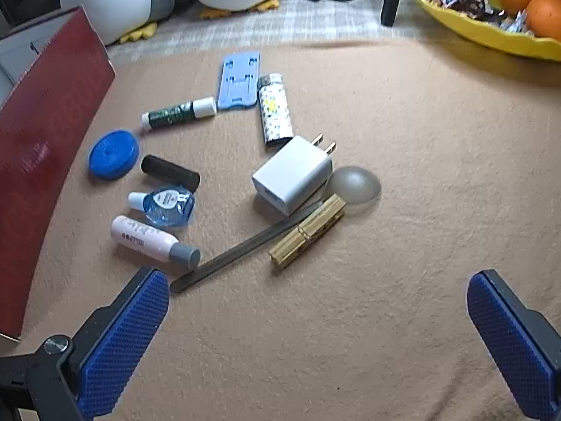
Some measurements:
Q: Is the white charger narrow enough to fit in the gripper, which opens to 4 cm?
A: No
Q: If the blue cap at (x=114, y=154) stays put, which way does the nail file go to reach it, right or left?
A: left
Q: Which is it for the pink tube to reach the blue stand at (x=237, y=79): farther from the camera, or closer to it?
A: farther
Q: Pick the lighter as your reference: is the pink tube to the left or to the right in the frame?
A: left
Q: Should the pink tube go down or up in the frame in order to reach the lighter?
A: up
